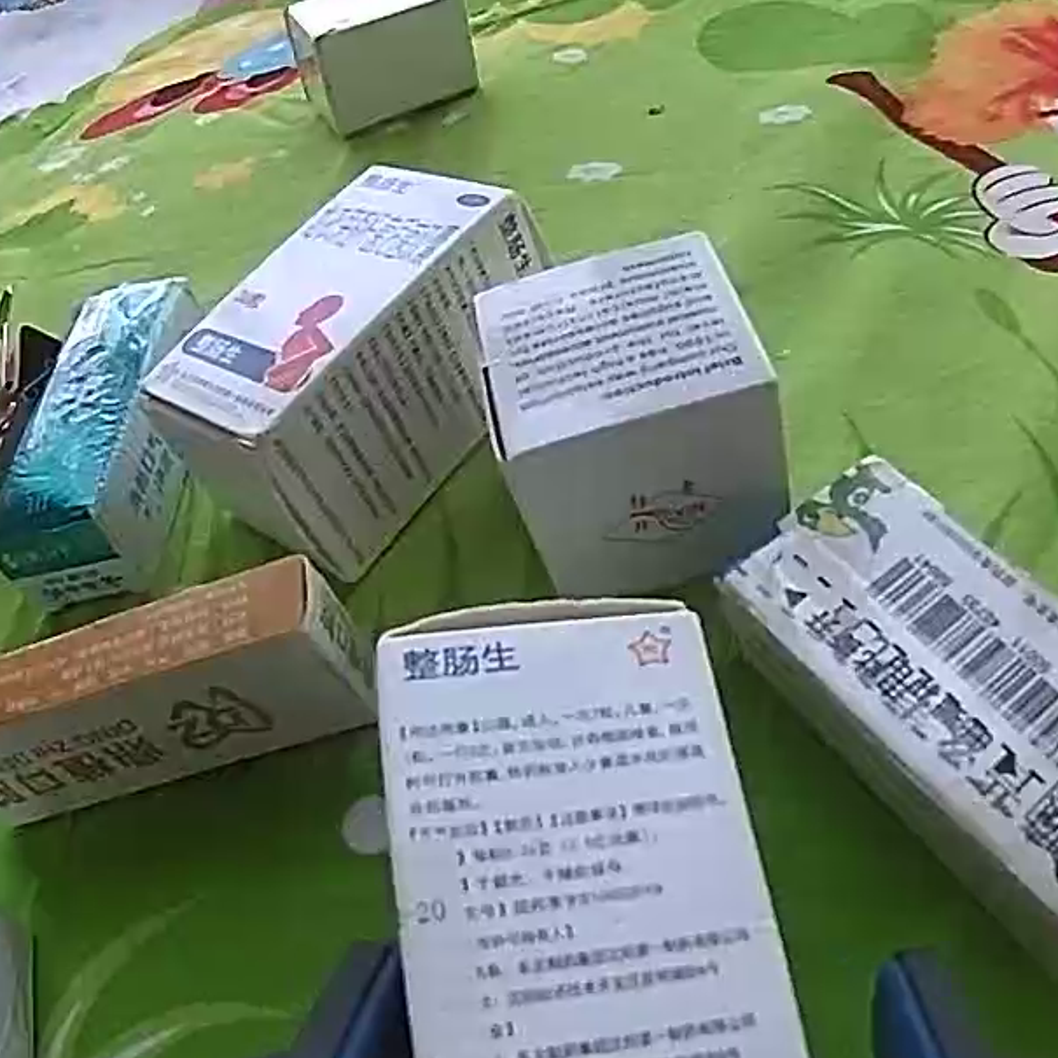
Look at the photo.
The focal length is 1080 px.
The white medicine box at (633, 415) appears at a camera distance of 14.7 centimetres.
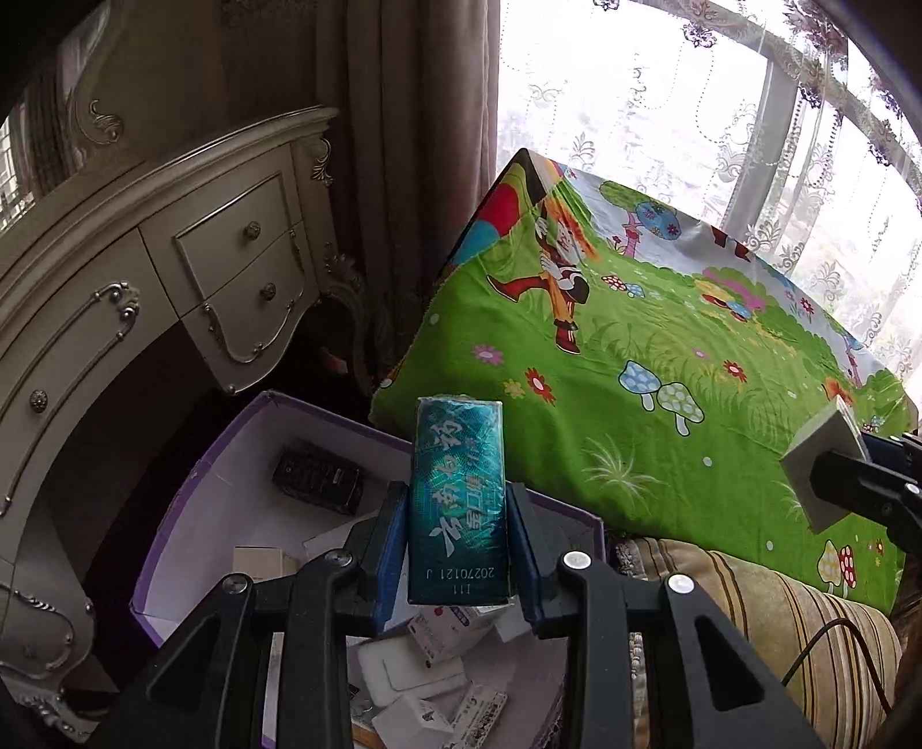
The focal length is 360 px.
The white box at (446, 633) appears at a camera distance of 22.4 centimetres.
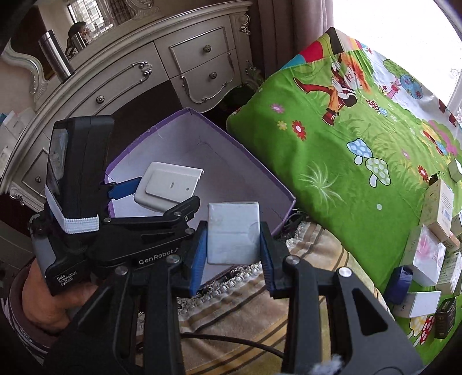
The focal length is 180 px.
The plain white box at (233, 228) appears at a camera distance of 10.9 centimetres.
